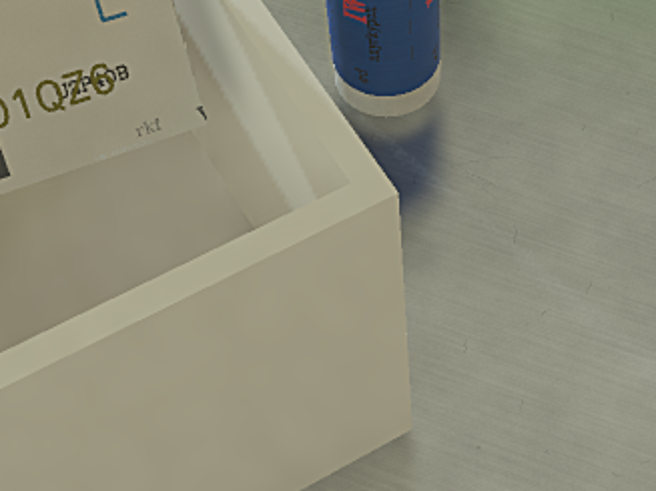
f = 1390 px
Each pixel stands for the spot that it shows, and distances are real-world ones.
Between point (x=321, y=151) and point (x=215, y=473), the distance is 13.5 cm.
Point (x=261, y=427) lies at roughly 49.8 cm from the camera.
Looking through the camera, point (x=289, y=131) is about 47.2 cm away.
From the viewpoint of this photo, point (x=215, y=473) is 50.8 cm away.
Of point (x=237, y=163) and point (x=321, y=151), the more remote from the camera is point (x=237, y=163).
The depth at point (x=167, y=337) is 42.2 cm.
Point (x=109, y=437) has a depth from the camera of 45.0 cm.
